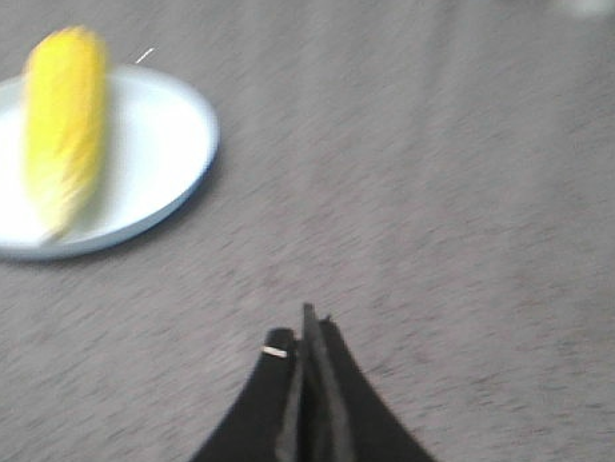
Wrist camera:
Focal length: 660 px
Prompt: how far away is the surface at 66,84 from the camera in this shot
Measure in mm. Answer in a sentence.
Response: The z-distance from the camera to the surface at 66,84 is 414 millimeters.

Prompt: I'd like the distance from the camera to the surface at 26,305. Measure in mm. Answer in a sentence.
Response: Looking through the camera, the surface at 26,305 is about 350 millimeters away.

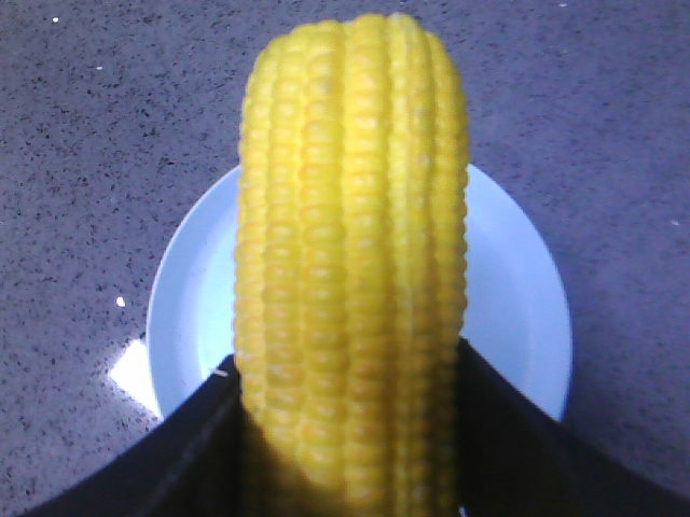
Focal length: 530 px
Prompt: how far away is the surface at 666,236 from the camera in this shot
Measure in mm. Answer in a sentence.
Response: The z-distance from the camera to the surface at 666,236 is 255 millimeters.

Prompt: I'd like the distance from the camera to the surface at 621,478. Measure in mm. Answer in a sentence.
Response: Looking through the camera, the surface at 621,478 is about 65 millimeters away.

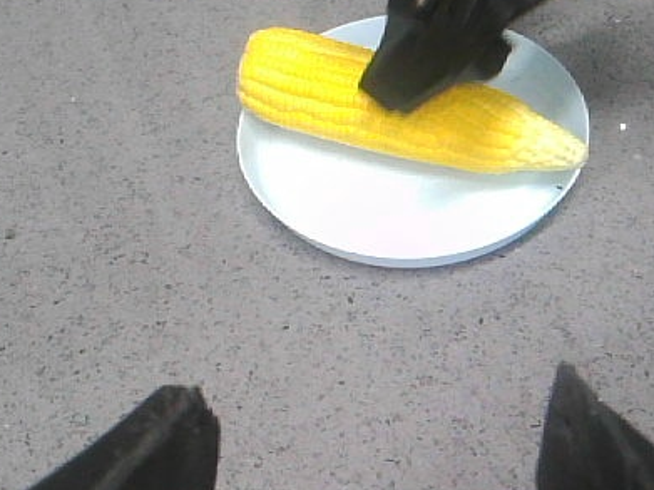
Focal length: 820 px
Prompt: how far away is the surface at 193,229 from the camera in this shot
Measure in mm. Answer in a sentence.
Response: The z-distance from the camera to the surface at 193,229 is 424 millimeters.

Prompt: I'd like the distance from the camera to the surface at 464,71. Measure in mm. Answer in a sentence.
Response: Looking through the camera, the surface at 464,71 is about 343 millimeters away.

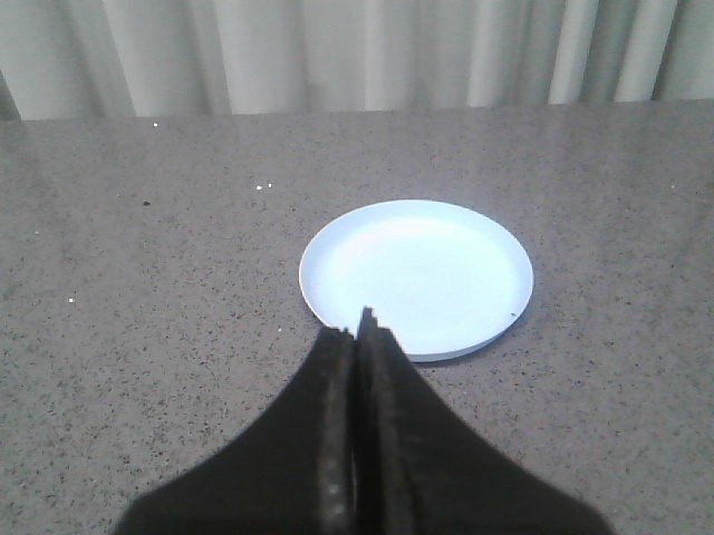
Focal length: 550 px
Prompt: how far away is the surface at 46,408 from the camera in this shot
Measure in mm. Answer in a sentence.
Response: The z-distance from the camera to the surface at 46,408 is 375 millimeters.

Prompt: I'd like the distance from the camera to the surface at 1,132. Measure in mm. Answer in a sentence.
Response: Looking through the camera, the surface at 1,132 is about 731 millimeters away.

